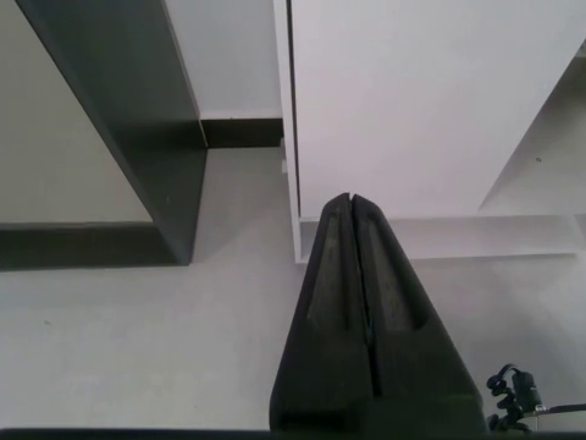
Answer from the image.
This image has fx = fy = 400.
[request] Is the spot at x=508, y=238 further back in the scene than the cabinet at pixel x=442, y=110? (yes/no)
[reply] Yes
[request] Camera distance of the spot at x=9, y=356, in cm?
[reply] 66.9 cm
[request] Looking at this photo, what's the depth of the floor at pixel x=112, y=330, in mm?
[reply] 683 mm
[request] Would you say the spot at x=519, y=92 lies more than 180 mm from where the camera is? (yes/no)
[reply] Yes
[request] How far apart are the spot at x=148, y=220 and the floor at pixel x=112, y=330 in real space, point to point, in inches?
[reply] 8.5 in
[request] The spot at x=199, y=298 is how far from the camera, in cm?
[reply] 70.5 cm
